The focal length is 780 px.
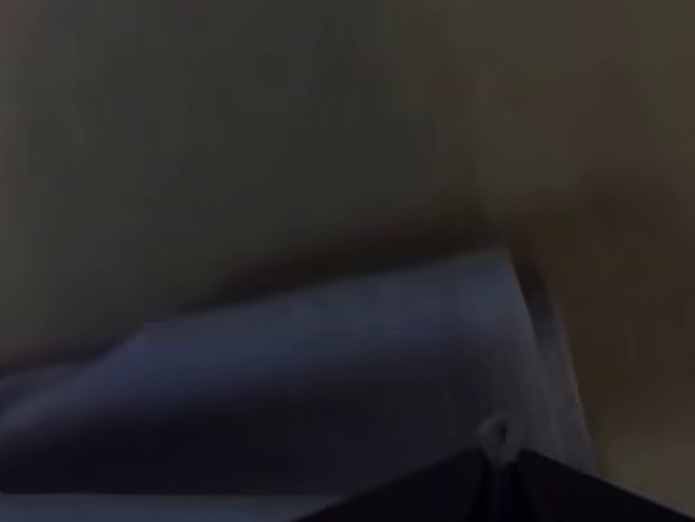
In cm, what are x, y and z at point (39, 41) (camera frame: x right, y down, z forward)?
(-10.2, -6.9, 23.0)

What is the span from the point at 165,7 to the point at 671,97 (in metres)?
0.15

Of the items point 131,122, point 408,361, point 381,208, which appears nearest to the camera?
point 408,361

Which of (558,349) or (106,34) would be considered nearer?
(558,349)

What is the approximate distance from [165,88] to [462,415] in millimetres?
124

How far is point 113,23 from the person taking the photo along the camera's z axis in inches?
8.81

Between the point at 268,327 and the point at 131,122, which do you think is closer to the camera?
the point at 268,327

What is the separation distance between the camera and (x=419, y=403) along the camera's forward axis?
158 millimetres

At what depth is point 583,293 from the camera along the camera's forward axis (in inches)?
6.75

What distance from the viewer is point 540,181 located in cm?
18.0

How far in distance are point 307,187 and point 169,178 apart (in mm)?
40

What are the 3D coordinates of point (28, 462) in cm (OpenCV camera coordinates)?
(-8.8, 5.3, 19.2)

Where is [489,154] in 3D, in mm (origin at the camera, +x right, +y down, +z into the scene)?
(34, -26, 185)

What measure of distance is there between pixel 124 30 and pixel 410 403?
0.14 meters

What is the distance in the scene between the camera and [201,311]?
0.19 metres

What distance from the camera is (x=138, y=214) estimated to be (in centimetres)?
20.5

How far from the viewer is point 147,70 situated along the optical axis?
216 millimetres

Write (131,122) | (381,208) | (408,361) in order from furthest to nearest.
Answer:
(131,122) → (381,208) → (408,361)

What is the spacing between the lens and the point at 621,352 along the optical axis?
0.17m

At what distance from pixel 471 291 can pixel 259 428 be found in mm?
55

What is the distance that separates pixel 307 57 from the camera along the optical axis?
204 mm

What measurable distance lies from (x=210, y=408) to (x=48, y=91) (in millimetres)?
118
